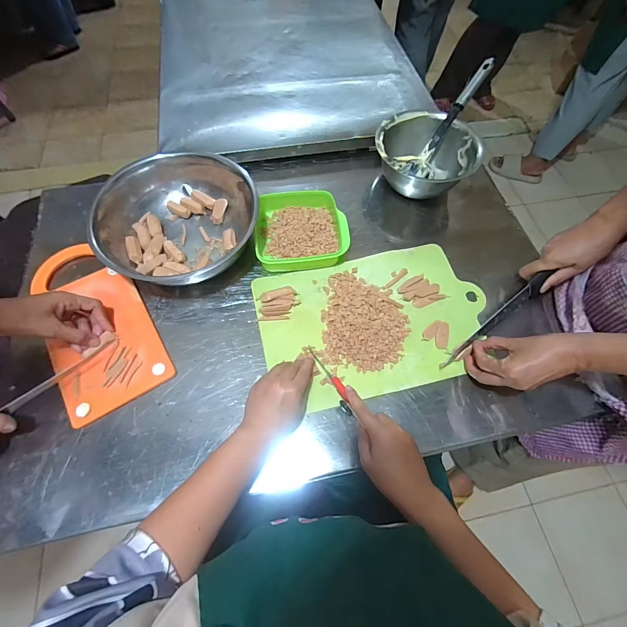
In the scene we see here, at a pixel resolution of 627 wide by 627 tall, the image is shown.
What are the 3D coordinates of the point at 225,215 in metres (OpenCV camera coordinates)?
(-0.166, -0.184, 0.585)

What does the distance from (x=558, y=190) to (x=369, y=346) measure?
1851 millimetres

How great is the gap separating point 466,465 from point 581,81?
1575 mm

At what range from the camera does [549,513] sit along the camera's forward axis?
39.65 inches

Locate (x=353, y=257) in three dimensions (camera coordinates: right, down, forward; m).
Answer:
(0.073, -0.103, 0.572)

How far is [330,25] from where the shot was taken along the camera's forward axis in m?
0.823

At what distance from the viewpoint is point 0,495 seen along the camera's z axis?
38.2 centimetres

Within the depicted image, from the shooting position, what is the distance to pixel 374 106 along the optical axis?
67.5cm

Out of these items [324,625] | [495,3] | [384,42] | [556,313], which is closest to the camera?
[324,625]

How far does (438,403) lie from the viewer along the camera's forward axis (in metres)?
0.457

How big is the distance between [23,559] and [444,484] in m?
1.203

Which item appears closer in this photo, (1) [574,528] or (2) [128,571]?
(2) [128,571]

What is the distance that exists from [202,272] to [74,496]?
334mm

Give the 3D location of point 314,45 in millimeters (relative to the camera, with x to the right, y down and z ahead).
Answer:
(3, -673, 784)

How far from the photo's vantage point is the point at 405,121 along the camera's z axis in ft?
1.981

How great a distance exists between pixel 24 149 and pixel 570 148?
9.307 feet

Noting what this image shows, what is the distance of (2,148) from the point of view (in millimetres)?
1620

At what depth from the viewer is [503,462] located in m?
0.768

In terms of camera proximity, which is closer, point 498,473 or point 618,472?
point 498,473

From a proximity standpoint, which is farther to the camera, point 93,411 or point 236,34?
point 236,34

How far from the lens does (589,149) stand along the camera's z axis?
1748mm

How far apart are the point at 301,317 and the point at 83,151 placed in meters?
1.904

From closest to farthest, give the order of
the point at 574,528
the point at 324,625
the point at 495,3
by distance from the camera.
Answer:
the point at 324,625
the point at 574,528
the point at 495,3
